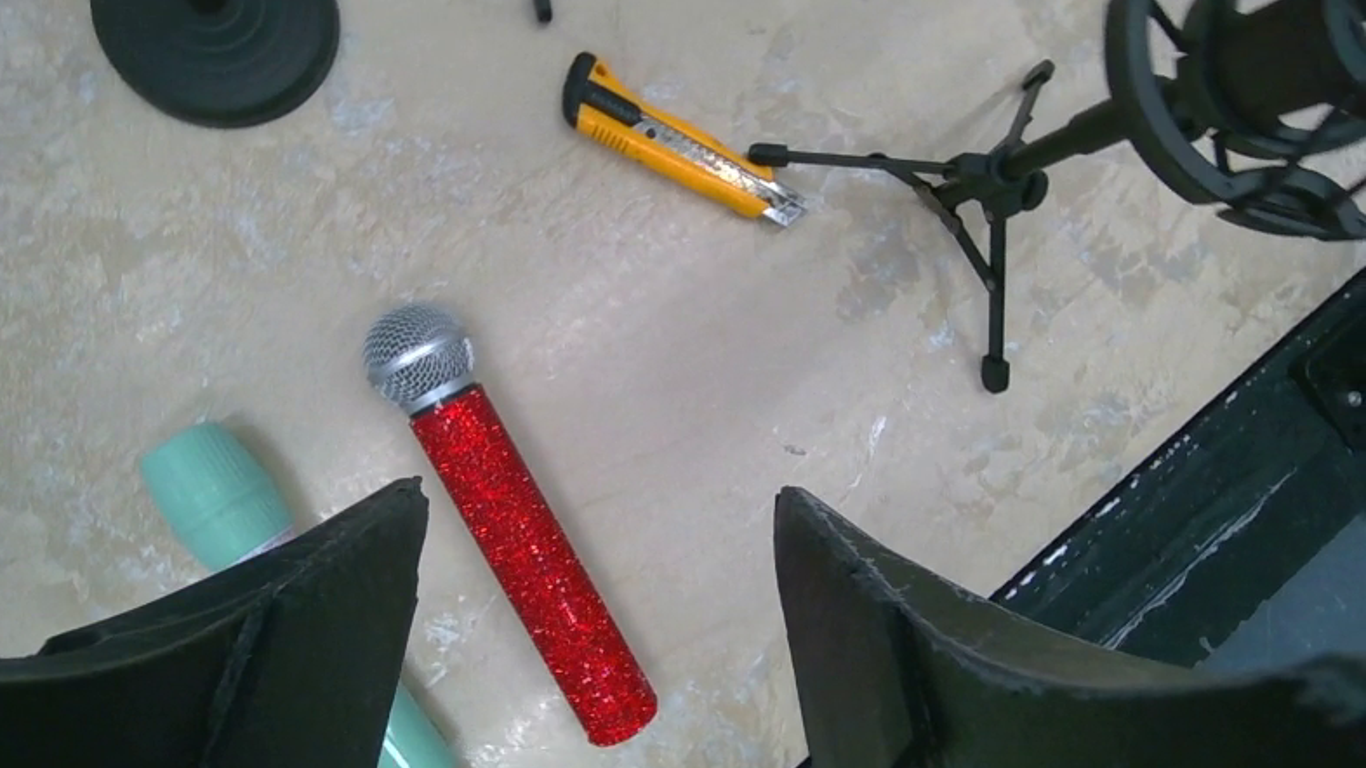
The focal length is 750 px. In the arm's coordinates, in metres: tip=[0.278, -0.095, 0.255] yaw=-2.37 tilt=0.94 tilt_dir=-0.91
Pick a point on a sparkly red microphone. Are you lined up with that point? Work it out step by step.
Sparkly red microphone: pixel (416, 348)
Where the gripper would land, going straight down: (549, 463)
Error right in the picture: about -0.062 m
Error up in the picture: about 0.052 m
Picture right, in the arm's axes = (cos(yaw), sin(yaw)) = (cos(-2.37), sin(-2.37)) = (-0.717, -0.697)
Picture up, in the arm's axes = (-sin(yaw), cos(yaw)) = (0.697, -0.717)
Move = error right * picture right + error up * picture up = -0.062 * (-0.717, -0.697) + 0.052 * (0.697, -0.717) = (0.081, 0.006) m
Goal = tip + move = (0.278, -0.095) + (0.081, 0.006) = (0.359, -0.089) m
Distance to move = sqrt(0.081^2 + 0.006^2) = 0.081 m
Lined up (within 0.02 m)? 0.081 >= 0.02, so no
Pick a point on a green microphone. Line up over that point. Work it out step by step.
Green microphone: pixel (221, 508)
Where the gripper would land, going straight down: (549, 463)
Error right in the picture: about -0.143 m
Error up in the picture: about -0.019 m
Picture right, in the arm's axes = (cos(yaw), sin(yaw)) = (cos(-2.37), sin(-2.37)) = (-0.717, -0.697)
Picture up, in the arm's axes = (-sin(yaw), cos(yaw)) = (0.697, -0.717)
Move = error right * picture right + error up * picture up = -0.143 * (-0.717, -0.697) + (-0.019) * (0.697, -0.717) = (0.089, 0.113) m
Goal = tip + move = (0.278, -0.095) + (0.089, 0.113) = (0.367, 0.018) m
Distance to move = sqrt(0.089^2 + 0.113^2) = 0.144 m
Lined up already (within 0.02 m)? 0.144 >= 0.02, so no
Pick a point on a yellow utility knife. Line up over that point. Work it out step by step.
Yellow utility knife: pixel (626, 125)
Where the gripper would land, going straight down: (549, 463)
Error right in the picture: about 0.036 m
Error up in the picture: about 0.176 m
Picture right, in the arm's axes = (cos(yaw), sin(yaw)) = (cos(-2.37), sin(-2.37)) = (-0.717, -0.697)
Picture up, in the arm's axes = (-sin(yaw), cos(yaw)) = (0.697, -0.717)
Move = error right * picture right + error up * picture up = 0.036 * (-0.717, -0.697) + 0.176 * (0.697, -0.717) = (0.097, -0.151) m
Goal = tip + move = (0.278, -0.095) + (0.097, -0.151) = (0.375, -0.246) m
Distance to move = sqrt(0.097^2 + (-0.151)^2) = 0.179 m
Lined up already (within 0.02 m)? 0.179 >= 0.02, so no
